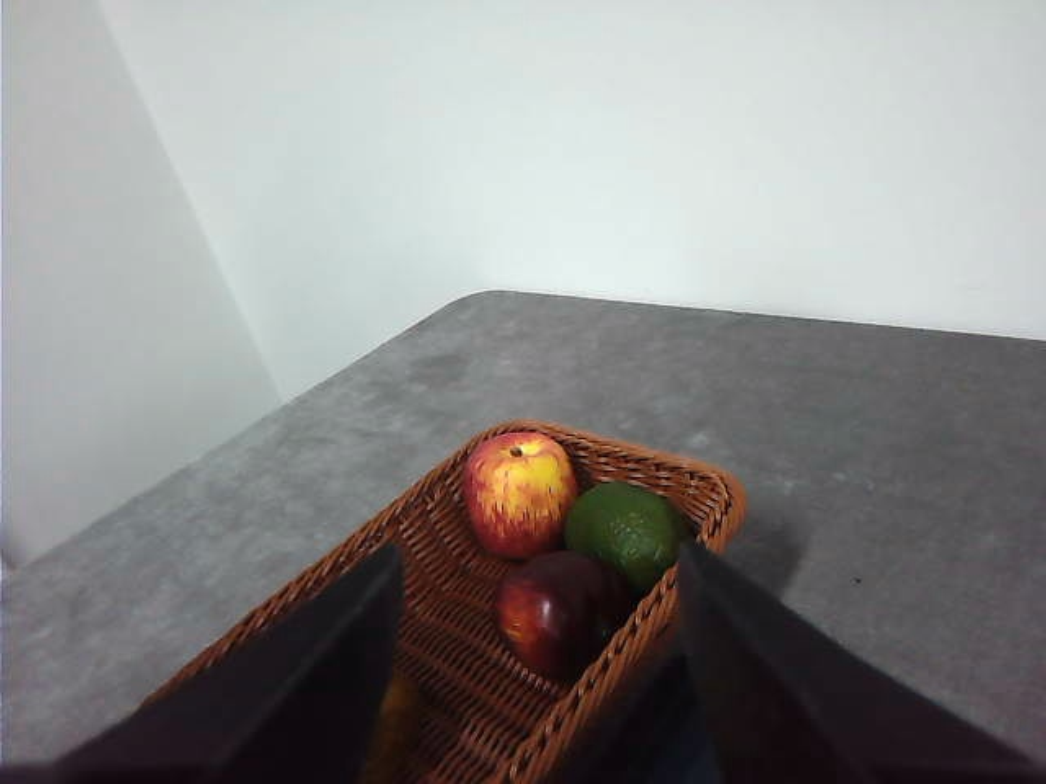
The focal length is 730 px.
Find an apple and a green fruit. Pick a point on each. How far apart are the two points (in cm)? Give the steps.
Apple: pixel (520, 492), depth ~ 42.0 cm
Green fruit: pixel (625, 530), depth ~ 38.0 cm
Difference across the image ~ 5.7 cm
Depth difference = 42.0 - 38.0 = 4.0 cm
Distance = sqrt(difference across the image**2 + depth difference**2) = sqrt(5.7**2 + 4.0**2) = 7.0 cm
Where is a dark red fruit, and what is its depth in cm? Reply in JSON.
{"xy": [556, 610], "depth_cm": 34.1}
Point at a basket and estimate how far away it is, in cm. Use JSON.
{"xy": [687, 492], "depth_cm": 40.7}
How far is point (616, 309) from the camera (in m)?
0.781
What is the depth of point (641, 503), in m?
0.389
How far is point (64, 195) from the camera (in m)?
1.027
